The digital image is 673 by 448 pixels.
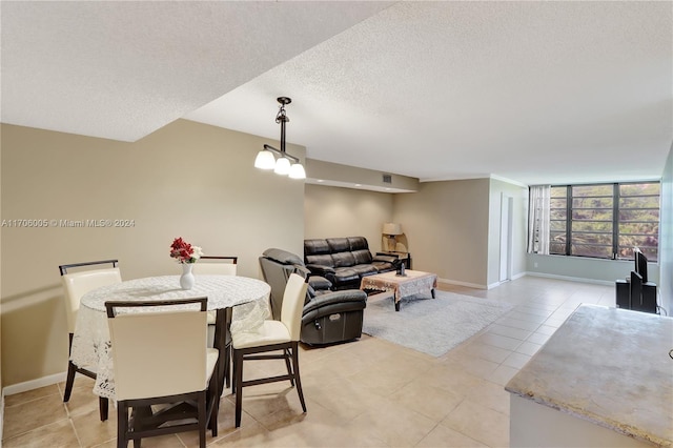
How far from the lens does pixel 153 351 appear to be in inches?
65.1

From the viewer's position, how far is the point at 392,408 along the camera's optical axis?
2.40 metres

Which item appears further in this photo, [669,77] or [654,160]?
[654,160]

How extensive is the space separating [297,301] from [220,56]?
5.43ft

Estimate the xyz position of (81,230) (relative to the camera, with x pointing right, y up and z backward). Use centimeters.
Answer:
(-224, -6, -280)

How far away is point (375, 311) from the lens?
493 centimetres

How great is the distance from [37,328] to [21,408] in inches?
23.1

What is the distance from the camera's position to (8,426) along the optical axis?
2148mm

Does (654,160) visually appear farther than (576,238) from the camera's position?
No

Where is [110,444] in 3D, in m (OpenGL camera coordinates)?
(-1.41, -1.37, -1.99)

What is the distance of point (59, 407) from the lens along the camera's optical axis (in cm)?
237

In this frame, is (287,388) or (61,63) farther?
(287,388)

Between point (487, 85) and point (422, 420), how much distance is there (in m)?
2.46

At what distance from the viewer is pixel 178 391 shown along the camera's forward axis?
1.72 metres

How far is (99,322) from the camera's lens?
6.21ft

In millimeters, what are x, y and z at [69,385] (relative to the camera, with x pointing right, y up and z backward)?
(-1999, -1211, -2395)

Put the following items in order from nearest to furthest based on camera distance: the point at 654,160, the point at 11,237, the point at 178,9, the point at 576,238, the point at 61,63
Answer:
the point at 178,9, the point at 61,63, the point at 11,237, the point at 654,160, the point at 576,238

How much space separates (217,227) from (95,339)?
1.80m

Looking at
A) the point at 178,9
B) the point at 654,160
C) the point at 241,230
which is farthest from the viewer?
the point at 654,160

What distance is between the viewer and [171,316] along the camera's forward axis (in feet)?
5.39

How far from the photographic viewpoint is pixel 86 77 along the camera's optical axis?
168 centimetres

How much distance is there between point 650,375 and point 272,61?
1.92 metres

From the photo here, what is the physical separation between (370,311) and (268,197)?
2369mm
